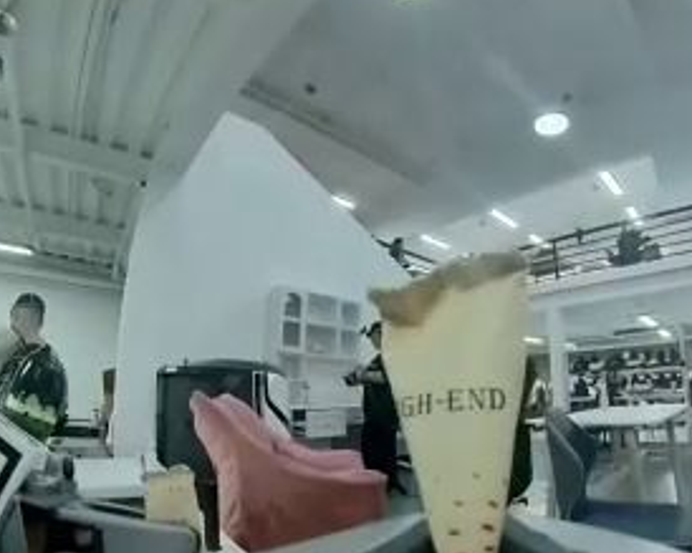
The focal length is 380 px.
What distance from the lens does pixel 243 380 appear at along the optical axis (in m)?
2.192

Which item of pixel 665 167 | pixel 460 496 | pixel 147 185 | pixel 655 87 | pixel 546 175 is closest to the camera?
pixel 460 496

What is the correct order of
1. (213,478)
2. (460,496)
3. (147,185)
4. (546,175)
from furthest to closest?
(546,175) → (147,185) → (213,478) → (460,496)

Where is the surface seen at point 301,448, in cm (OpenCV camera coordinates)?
(-22.8, 76.1, 166.7)

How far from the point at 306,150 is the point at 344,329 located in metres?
4.554

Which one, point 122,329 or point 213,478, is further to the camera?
point 122,329

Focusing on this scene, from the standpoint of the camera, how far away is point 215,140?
3.647 meters

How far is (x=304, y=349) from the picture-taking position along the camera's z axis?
365.8cm

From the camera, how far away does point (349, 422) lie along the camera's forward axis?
124.21 inches

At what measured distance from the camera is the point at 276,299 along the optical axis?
367.3cm

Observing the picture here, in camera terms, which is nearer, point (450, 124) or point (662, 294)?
point (662, 294)

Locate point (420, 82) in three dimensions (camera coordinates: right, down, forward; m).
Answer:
(0.976, -2.944, 5.473)

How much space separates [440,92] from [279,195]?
3281 millimetres

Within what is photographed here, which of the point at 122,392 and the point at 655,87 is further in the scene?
the point at 655,87

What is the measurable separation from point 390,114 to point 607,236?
421.2 centimetres

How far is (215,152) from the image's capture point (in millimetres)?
3627

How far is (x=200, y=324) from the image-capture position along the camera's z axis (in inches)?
126.02

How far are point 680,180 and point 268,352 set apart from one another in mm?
6438

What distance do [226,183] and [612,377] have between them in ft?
17.284

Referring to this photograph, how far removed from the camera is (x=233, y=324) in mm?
3402

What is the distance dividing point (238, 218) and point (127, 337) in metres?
1.593

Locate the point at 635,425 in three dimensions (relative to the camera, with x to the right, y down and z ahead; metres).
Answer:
(1.089, 0.573, 1.109)

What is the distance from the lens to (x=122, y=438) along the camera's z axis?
2.194 metres
